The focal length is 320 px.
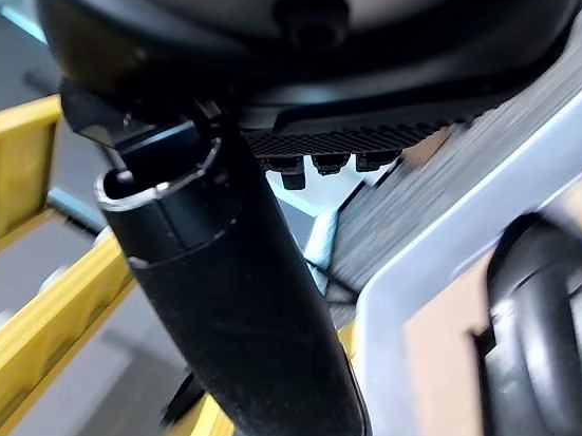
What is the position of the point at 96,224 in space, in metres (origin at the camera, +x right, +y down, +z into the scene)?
(-0.774, 0.025, 1.275)

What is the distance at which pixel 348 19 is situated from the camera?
0.161ft

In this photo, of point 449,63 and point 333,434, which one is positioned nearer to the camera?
point 449,63

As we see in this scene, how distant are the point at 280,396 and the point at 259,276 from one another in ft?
0.093

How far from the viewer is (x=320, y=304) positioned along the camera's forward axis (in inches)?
2.83

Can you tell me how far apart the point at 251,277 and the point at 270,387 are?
2.6 cm

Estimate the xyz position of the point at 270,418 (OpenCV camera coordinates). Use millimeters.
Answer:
(-5, 45, 69)

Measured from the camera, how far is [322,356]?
0.069 meters

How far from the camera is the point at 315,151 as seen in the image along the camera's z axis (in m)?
0.080

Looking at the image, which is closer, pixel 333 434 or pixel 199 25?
pixel 199 25

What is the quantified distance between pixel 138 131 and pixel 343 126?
0.038 meters

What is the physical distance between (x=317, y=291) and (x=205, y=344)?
27 millimetres

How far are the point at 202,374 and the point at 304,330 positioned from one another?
0.024 m

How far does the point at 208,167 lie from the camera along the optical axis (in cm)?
5.6

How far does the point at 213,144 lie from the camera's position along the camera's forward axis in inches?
2.26

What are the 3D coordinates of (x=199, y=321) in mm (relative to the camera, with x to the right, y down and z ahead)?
(-18, 20, 61)

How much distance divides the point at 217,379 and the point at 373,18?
72 millimetres

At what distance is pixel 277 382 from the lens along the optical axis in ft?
0.217

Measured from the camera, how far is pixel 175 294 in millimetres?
59

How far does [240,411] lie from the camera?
6.9 centimetres
